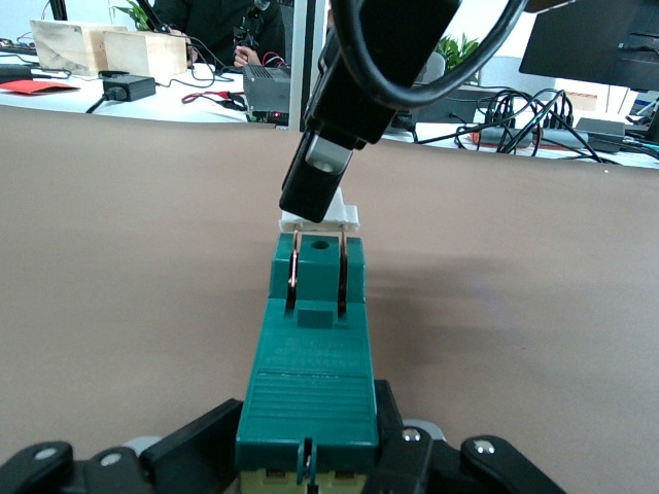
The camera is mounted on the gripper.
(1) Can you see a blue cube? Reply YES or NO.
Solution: NO.
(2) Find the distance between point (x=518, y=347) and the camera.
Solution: About 0.206 meters.
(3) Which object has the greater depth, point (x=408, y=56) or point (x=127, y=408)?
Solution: Point (x=127, y=408).
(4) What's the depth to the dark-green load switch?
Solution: About 0.136 meters.
